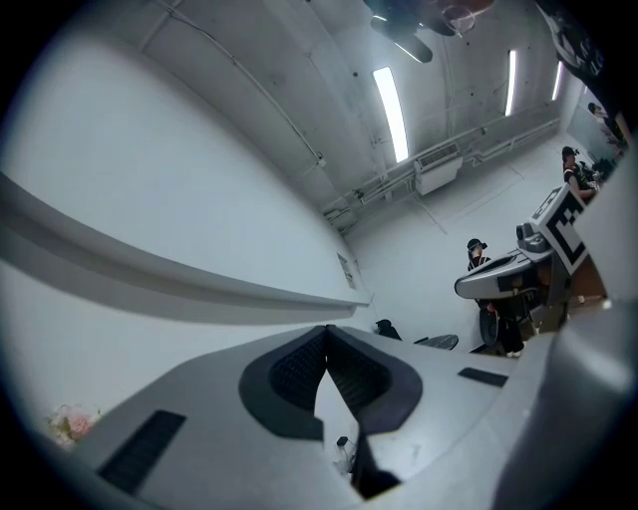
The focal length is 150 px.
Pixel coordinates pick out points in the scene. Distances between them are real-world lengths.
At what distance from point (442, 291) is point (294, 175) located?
2.817 meters

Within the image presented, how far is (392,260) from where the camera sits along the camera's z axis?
8.509 ft

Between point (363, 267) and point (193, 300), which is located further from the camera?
point (363, 267)

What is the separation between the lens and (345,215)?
2821 millimetres

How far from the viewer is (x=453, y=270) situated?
2.005 metres

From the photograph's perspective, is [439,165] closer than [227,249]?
No

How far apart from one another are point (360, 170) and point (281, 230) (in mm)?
1912

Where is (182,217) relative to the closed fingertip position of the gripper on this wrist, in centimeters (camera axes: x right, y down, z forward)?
(-54.4, -19.4, 34.1)

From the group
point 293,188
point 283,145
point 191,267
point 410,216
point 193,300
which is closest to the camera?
point 191,267

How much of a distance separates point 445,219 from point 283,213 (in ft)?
9.402

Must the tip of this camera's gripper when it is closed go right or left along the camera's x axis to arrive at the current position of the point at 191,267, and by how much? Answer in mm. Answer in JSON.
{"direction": "left", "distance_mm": 454}

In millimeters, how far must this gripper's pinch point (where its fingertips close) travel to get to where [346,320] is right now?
1816

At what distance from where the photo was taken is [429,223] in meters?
2.448

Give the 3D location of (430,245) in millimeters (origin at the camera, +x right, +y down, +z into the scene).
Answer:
(1930, -145, 2324)

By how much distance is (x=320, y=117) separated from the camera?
1461 mm

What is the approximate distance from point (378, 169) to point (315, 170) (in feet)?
3.885

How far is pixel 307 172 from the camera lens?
1742 millimetres

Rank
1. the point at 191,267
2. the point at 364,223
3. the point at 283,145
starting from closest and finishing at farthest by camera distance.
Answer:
1. the point at 191,267
2. the point at 283,145
3. the point at 364,223

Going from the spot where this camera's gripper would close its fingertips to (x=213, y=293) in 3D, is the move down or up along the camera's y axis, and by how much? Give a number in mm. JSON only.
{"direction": "down", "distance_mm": 130}

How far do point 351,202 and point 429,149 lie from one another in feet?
5.151

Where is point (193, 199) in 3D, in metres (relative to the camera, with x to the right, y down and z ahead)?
(-0.563, -0.239, 0.524)

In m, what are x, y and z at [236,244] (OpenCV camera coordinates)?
(-0.402, -0.044, 0.658)

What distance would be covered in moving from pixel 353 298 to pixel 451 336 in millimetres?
1180

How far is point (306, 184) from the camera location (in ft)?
6.779

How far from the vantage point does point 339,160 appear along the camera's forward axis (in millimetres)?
2042

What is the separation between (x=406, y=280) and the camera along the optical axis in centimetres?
236.0

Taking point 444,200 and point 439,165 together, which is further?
point 444,200
